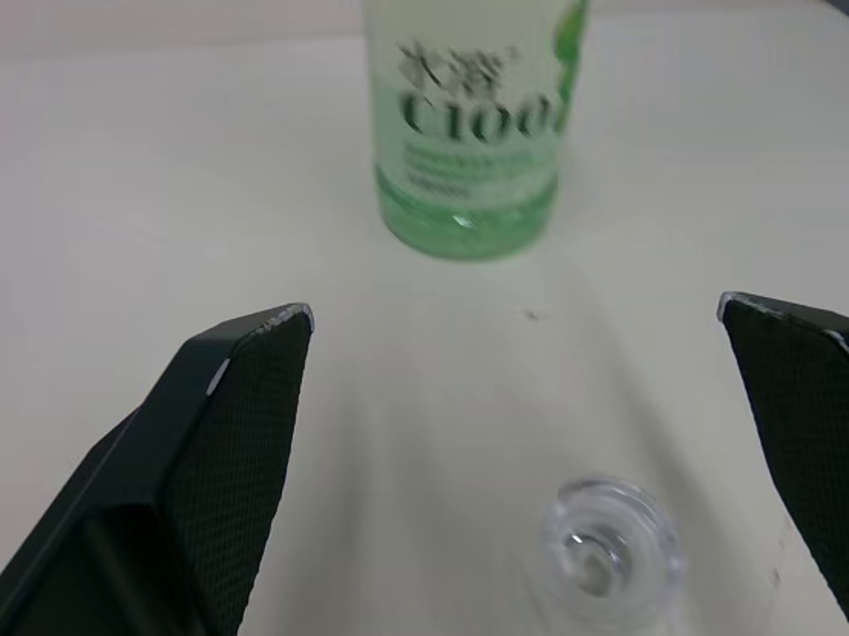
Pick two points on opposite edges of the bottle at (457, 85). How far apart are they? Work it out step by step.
Real size ≈ 5.8 cm
Edges: (371, 85), (573, 85)
Apparent size = 573 − 371 = 202 px
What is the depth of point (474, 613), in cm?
12.5
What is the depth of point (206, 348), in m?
0.07
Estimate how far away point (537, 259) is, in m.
0.20
